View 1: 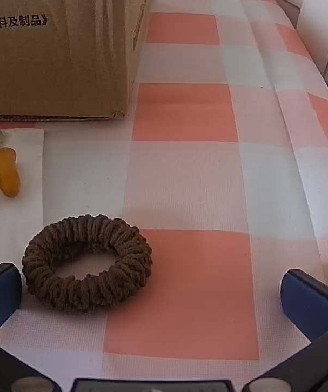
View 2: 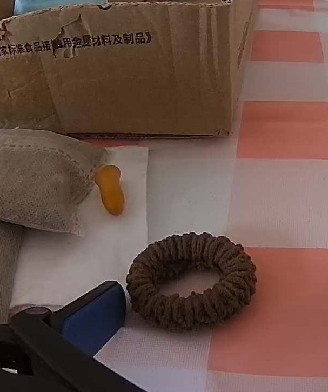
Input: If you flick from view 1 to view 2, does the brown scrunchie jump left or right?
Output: Right.
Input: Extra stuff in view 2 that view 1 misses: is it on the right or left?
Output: Left.
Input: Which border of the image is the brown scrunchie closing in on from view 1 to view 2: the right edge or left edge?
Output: Right edge.
